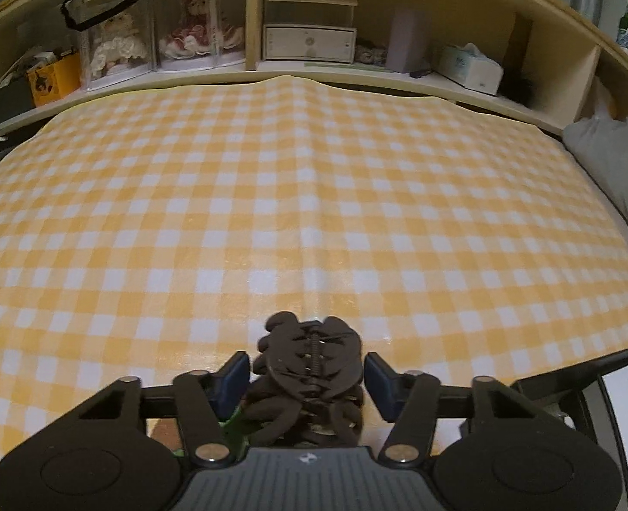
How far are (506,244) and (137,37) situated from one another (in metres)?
0.69

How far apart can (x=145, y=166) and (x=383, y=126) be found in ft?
0.97

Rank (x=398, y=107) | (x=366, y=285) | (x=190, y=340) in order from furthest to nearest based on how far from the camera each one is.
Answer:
(x=398, y=107)
(x=366, y=285)
(x=190, y=340)

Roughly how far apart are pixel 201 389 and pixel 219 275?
0.479 ft

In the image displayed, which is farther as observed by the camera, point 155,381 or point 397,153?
point 397,153

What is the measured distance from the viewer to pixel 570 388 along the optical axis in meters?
0.14

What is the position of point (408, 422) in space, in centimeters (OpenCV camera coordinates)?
(2.4, 4.1, 7.0)

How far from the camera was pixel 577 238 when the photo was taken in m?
0.30

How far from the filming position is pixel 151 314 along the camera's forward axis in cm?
19.8

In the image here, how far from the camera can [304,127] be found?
0.36m

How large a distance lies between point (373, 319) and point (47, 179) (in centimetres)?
38.6

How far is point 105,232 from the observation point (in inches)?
9.31

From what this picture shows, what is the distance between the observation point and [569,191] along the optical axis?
0.38 m

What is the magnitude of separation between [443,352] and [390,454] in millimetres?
166

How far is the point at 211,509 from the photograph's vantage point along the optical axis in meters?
0.04

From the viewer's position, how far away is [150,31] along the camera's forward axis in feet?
1.48

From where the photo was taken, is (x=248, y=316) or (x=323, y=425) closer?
(x=323, y=425)

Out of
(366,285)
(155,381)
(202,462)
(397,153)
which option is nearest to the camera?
(202,462)

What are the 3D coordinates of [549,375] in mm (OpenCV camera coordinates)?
(126, 61, 129)

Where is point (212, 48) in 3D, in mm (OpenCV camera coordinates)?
(-174, -368, 463)

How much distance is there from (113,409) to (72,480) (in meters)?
0.04

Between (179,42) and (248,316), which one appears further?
(179,42)

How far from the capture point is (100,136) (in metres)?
0.34
